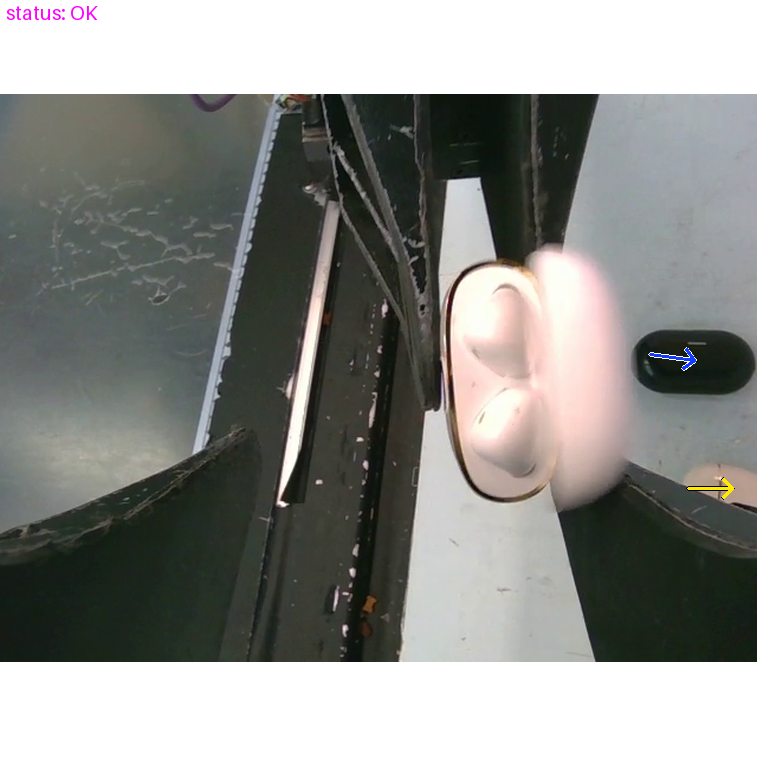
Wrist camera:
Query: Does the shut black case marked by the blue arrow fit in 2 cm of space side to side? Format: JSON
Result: {"value": false}
